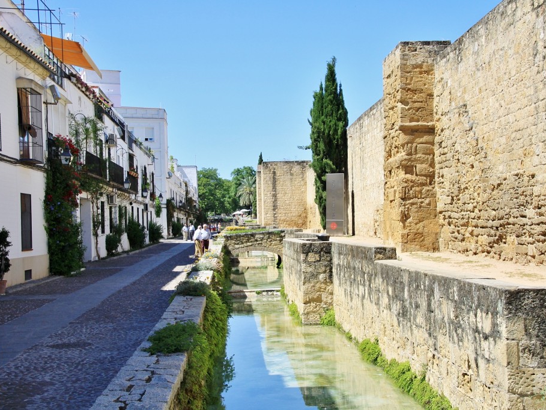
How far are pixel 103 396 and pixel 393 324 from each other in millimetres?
4563

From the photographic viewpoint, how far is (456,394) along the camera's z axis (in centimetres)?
565

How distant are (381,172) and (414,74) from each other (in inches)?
262

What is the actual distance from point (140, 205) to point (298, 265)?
19991 millimetres

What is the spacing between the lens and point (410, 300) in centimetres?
695

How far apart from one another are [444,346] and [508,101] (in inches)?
136

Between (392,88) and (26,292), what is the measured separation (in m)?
8.17

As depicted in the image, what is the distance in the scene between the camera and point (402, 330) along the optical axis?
7.33m

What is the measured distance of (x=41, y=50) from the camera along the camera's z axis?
15999 millimetres

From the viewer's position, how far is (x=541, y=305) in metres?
4.47

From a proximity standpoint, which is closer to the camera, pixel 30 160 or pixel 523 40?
pixel 523 40

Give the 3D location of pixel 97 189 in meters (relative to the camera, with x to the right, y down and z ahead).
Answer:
(-5.73, -0.52, 19.32)

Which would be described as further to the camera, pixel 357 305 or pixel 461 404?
pixel 357 305

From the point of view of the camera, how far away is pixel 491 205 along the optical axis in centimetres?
811

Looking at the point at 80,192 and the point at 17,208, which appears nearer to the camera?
the point at 17,208

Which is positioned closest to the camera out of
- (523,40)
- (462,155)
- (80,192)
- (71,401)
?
(71,401)

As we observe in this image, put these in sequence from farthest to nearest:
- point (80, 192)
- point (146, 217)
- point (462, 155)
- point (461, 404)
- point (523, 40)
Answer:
point (146, 217) > point (80, 192) > point (462, 155) > point (523, 40) > point (461, 404)

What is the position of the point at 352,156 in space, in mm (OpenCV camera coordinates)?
(2921, -1789, 21454)

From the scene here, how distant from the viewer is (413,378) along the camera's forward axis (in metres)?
6.93

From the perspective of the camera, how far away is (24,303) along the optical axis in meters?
10.1

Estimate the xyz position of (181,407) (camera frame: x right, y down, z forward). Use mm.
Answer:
(-771, 1714, 4986)

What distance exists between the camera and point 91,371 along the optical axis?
5.52 metres

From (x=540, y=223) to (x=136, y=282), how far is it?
29.8 feet
